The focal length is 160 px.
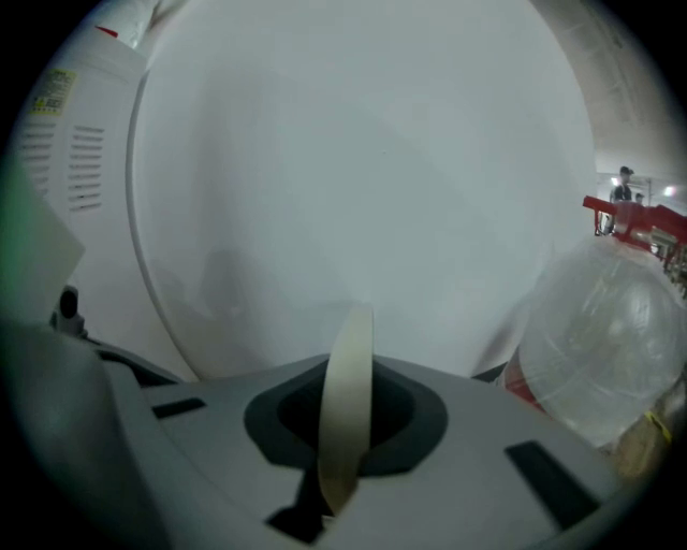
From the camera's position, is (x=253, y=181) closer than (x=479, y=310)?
Yes

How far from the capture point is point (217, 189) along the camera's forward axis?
0.141 metres

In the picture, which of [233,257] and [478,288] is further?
[478,288]

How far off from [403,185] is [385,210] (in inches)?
1.31

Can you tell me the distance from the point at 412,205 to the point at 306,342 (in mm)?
225

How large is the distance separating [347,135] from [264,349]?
300mm

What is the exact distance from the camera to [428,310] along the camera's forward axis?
21.6cm

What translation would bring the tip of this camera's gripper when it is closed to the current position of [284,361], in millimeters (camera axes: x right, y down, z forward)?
(-92, 88, 126)

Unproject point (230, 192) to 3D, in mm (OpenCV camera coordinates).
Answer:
(-128, -89, 144)

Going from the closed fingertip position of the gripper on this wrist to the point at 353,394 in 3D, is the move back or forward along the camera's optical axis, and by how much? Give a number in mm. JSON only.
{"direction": "back", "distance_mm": 32}

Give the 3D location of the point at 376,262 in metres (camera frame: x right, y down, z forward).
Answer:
(0.034, -0.013, 0.185)

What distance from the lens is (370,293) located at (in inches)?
7.84

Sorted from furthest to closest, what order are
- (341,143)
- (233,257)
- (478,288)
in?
(478,288) → (233,257) → (341,143)

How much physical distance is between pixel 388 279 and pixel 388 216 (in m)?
0.075

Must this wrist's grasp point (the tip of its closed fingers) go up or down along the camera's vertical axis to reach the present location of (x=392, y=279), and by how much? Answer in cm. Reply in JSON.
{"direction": "up", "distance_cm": 4.5}

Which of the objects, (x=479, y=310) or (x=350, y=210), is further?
(x=479, y=310)

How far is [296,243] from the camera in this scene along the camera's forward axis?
0.171 meters

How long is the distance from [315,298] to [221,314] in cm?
14.3

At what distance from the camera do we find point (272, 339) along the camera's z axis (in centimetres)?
21.5

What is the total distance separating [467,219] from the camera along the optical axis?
0.564ft

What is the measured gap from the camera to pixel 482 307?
0.224m

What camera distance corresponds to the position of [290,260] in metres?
0.177

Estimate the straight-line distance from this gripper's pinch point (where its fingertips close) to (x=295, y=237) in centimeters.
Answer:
12.1

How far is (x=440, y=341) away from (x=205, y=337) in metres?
0.396

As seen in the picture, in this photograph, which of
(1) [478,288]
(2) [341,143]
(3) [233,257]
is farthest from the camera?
(1) [478,288]

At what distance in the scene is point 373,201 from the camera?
0.161 meters

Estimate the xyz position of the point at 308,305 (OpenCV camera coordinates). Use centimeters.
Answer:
(-4.8, 4.0, 19.8)
